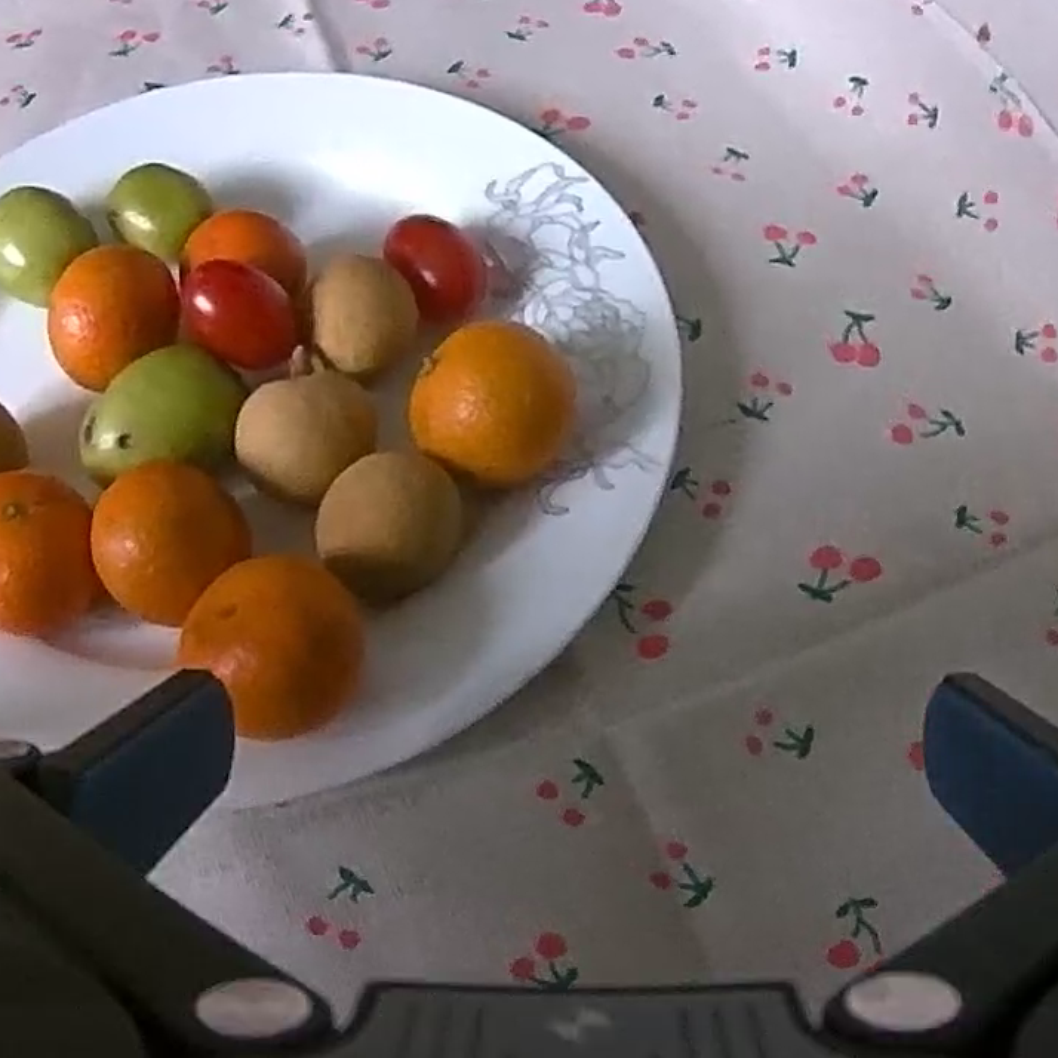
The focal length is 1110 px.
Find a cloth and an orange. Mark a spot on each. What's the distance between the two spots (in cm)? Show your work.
Cloth: pixel (1055, 394), depth ≈ 25.1 cm
Orange: pixel (274, 629), depth ≈ 17.1 cm
Gap in the image plane ≈ 16.9 cm
Depth gap = 25.1 - 17.1 = 8.0 cm
Straight-line distance = √(gap in the image plane² + depth gap²) = √(16.9² + 8.0²) = 18.7 cm
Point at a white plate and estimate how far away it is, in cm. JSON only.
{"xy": [323, 153], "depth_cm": 28.1}
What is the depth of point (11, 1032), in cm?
4.9
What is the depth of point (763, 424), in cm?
24.5
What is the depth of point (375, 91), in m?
0.288
